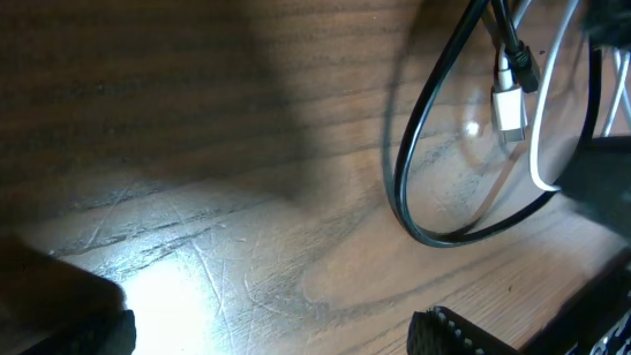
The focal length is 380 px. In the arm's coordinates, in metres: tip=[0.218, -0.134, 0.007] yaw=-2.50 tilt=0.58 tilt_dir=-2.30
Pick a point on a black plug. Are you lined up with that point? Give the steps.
Black plug: at (524, 66)
Spot straight below the gripper: (228, 285)
Offset right in the picture: about 0.119 m
Offset up in the picture: about 0.064 m
Picture right, in the arm's axes = (cos(yaw), sin(yaw)) = (cos(-2.50), sin(-2.50)) = (-0.801, -0.598)
Picture up, in the arm's axes = (-sin(yaw), cos(yaw)) = (0.598, -0.801)
Move = offset right * picture right + offset up * picture up = 0.119 * (-0.801, -0.598) + 0.064 * (0.598, -0.801) = (-0.057, -0.122) m
New position = tip + move = (0.218, -0.134) + (-0.057, -0.122) = (0.161, -0.256) m
Distance to move = sqrt((-0.057)^2 + (-0.122)^2) = 0.135 m
Lined up (within 0.02 m)? 0.135 >= 0.02, so no
